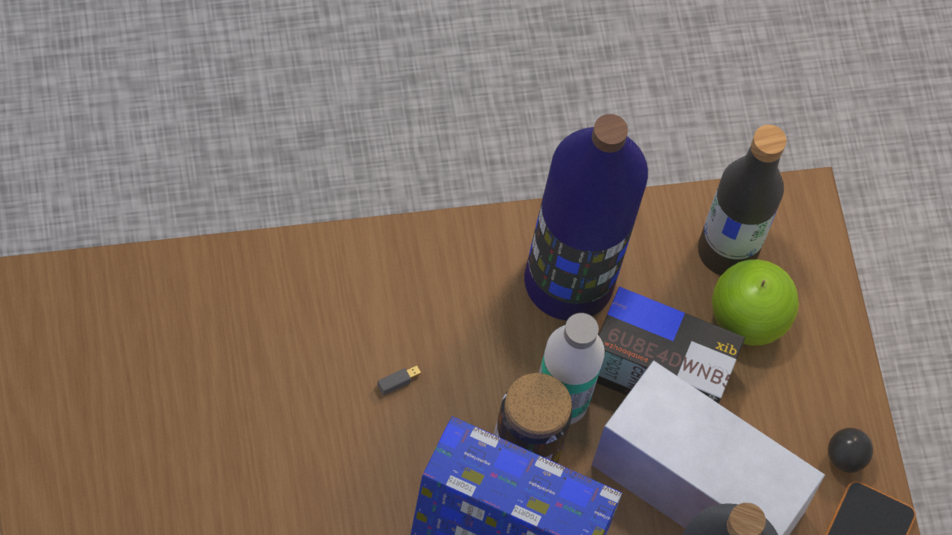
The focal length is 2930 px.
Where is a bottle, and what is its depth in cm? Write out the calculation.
Pixel: (585, 219)
Edges: (541, 205), (632, 228)
Span in the image = √((632 - 541)² + (228 - 205)²) = 94 px
Real span ≈ 8.6 cm
Distance from the camera = focal length · real span / span in the image = 2930 · 8.6 / 94 = 268.1 cm
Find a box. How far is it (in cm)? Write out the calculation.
Pixel: (665, 343)
Edges: (599, 331), (726, 382)
Span in the image = √((726 - 599)² + (382 - 331)²) = 137 px
Real span ≈ 12.7 cm
Distance from the camera = focal length · real span / span in the image = 2930 · 12.7 / 137 = 271.6 cm
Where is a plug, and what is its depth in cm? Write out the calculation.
Pixel: (397, 380)
Edges: (378, 389), (419, 370)
Span in the image = √((419 - 378)² + (389 - 370)²) = 45 px
Real span ≈ 4.3 cm
Distance from the camera = focal length · real span / span in the image = 2930 · 4.3 / 45 = 280.0 cm
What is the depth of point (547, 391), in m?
2.650
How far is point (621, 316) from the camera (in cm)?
274.0
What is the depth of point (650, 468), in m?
2.678
